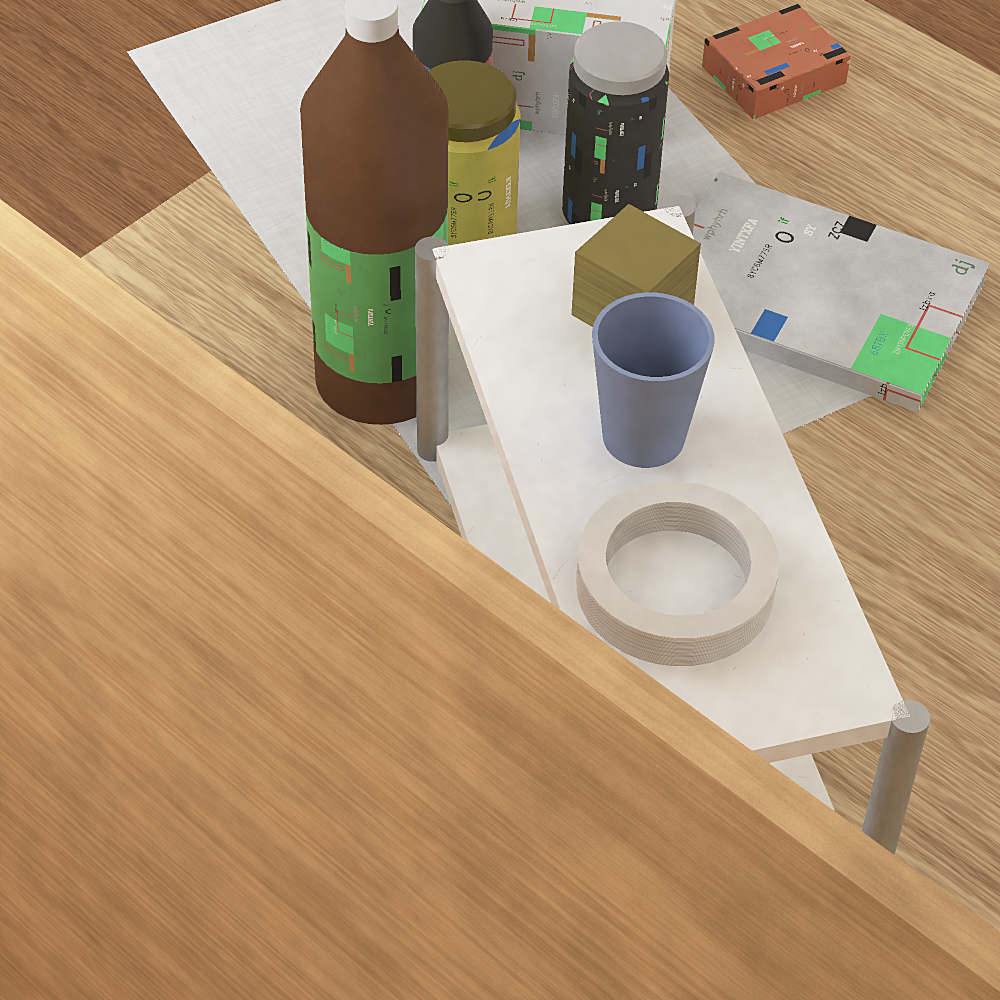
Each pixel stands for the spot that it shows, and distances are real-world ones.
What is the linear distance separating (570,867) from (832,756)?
1.337ft

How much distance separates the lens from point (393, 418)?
1618mm

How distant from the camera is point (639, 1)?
1.76 meters

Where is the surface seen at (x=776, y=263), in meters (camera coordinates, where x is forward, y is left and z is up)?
(1.700, -0.190, 0.162)

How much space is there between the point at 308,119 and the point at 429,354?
0.17m

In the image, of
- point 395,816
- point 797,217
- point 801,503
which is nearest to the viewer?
point 395,816

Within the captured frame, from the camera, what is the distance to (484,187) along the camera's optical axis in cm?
163.1

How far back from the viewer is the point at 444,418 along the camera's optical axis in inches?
61.99

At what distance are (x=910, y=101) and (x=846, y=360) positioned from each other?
0.29 meters

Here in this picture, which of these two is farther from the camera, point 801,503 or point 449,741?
point 801,503

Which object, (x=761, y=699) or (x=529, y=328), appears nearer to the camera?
(x=761, y=699)

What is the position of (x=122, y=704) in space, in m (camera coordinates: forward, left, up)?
(1.368, 0.209, -0.113)

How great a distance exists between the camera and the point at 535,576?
59.95 inches

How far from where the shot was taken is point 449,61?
1698 millimetres

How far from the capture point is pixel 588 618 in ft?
4.23

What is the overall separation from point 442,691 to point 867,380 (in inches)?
25.30

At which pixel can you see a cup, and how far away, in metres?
[649, 348], 1.357 metres

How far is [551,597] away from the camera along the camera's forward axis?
4.311 feet
